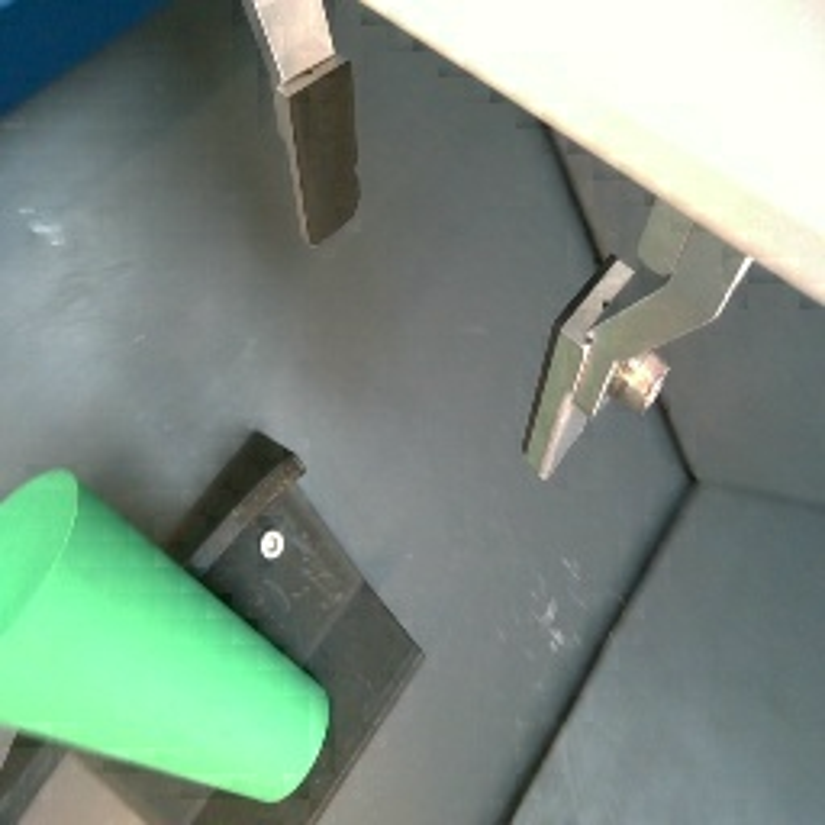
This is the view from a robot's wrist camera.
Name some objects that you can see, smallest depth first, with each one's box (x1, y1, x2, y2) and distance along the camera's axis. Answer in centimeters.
green cup: [0, 471, 329, 802], 11.7 cm
black plastic holder: [0, 432, 422, 825], 22.6 cm

